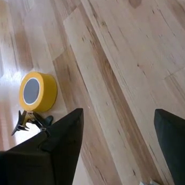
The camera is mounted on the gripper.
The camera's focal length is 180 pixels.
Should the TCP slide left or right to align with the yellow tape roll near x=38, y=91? left
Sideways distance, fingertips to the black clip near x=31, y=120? 4.7in to the left
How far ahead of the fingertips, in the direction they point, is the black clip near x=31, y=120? roughly 5.3in
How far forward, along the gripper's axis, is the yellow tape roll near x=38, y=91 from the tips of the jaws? roughly 5.5in
